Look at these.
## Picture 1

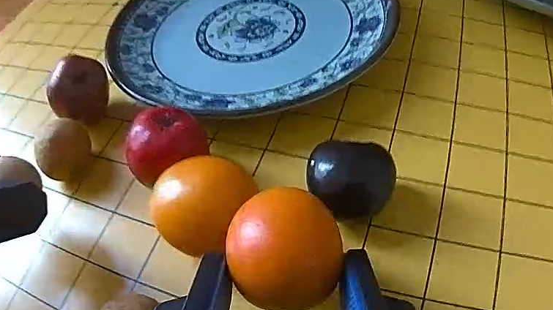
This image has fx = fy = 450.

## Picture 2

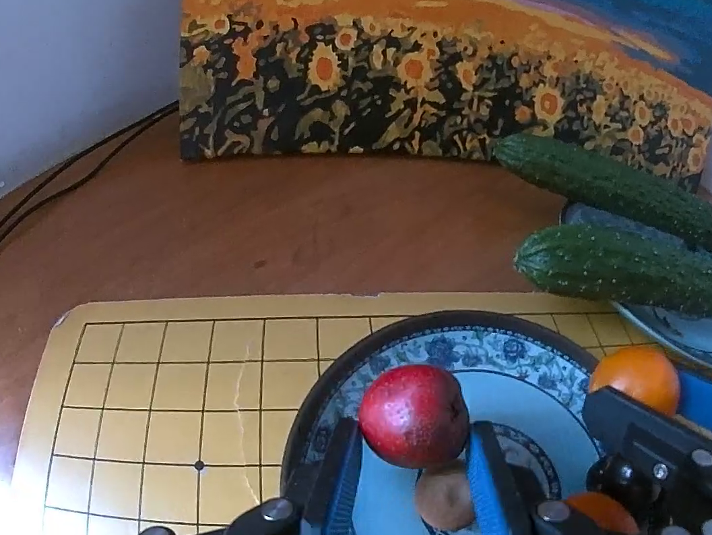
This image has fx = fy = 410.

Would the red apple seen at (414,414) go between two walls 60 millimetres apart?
yes

